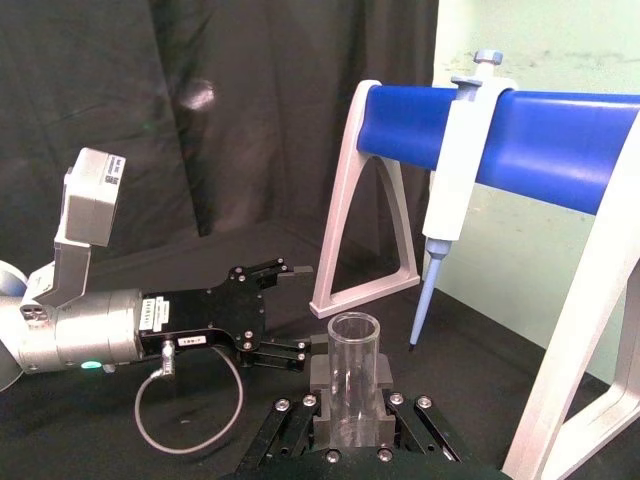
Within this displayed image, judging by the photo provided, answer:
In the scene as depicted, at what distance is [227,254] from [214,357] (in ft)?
0.88

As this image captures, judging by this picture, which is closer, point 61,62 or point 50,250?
point 61,62

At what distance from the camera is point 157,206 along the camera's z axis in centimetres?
70.3

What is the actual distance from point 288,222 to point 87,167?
0.58 metres

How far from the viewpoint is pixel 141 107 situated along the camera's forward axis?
0.62 metres

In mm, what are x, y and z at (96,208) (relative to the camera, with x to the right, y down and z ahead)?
(-122, -17, 213)

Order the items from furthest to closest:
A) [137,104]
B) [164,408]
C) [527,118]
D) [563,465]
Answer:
[137,104]
[164,408]
[563,465]
[527,118]

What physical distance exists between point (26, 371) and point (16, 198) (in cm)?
42.2

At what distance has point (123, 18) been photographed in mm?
566

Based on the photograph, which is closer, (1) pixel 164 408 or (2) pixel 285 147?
(1) pixel 164 408

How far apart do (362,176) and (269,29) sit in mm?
338

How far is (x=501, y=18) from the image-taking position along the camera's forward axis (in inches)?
26.34

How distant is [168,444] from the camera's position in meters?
0.34

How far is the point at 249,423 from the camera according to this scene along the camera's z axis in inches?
14.18

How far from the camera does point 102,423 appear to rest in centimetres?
36.6

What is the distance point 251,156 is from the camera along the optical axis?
756mm

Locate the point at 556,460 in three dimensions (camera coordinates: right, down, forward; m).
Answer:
(0.188, 0.175, 0.310)

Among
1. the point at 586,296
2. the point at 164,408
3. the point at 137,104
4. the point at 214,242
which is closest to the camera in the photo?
the point at 586,296

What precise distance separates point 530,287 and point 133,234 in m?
0.76

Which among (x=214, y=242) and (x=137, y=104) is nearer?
(x=137, y=104)

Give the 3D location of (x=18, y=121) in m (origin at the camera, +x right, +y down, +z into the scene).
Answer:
(-0.427, -0.169, 0.552)

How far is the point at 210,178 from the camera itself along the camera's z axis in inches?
29.13

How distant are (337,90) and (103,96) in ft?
1.34
